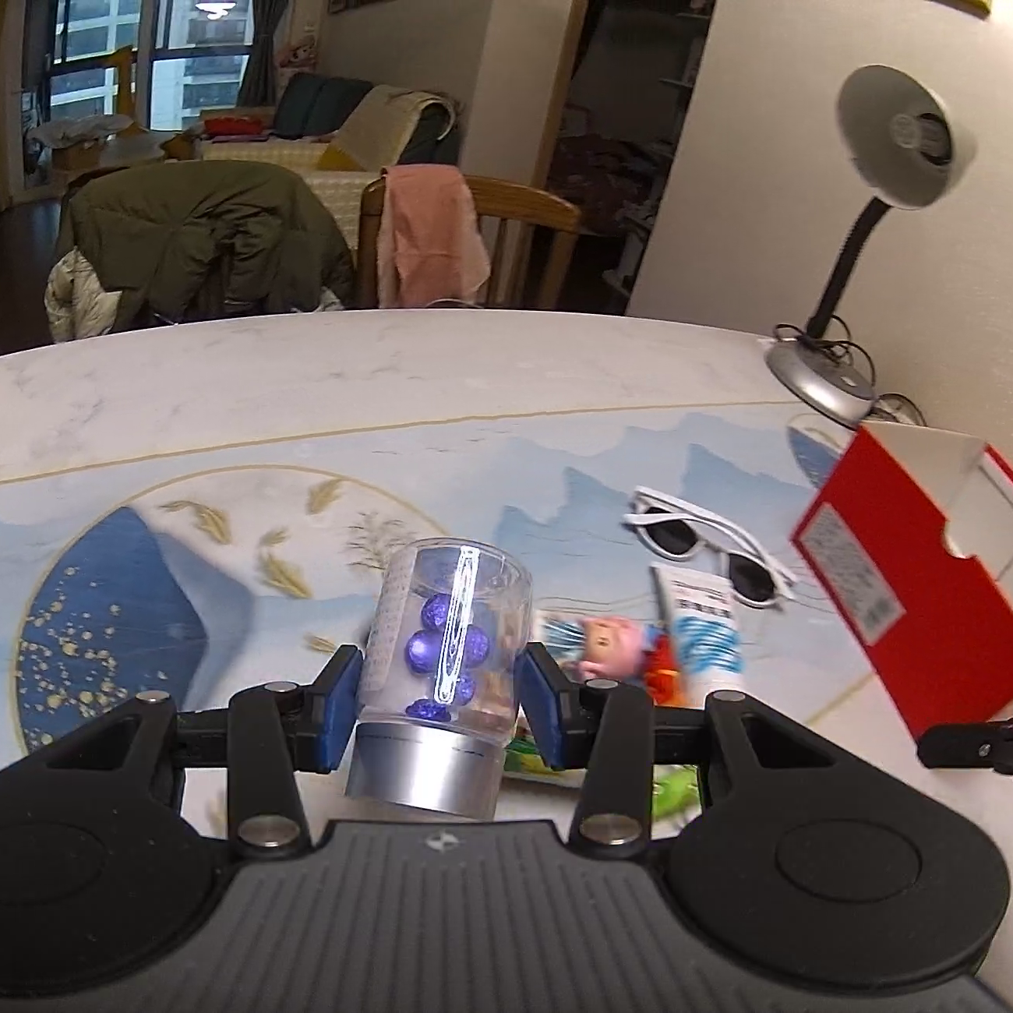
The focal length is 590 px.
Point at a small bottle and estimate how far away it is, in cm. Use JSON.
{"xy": [435, 722], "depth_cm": 12.3}
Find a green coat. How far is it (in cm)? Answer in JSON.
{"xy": [193, 241], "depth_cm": 97.3}
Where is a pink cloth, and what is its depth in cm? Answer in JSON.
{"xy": [431, 251], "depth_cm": 104.2}
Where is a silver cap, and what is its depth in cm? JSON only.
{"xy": [409, 764], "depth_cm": 11.9}
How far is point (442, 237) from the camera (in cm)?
103.5
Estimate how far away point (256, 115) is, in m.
3.294
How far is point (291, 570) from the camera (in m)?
0.302
